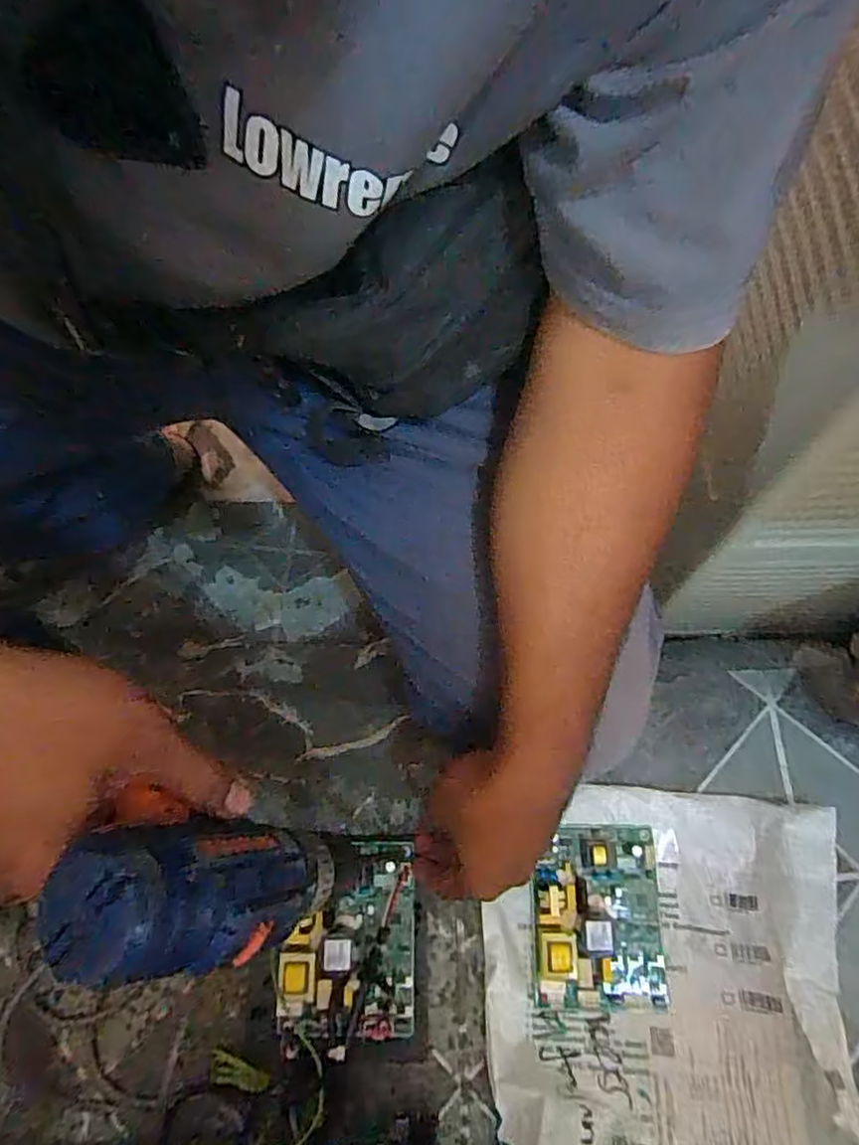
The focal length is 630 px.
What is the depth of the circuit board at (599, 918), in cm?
47.9
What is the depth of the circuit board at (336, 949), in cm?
47.0
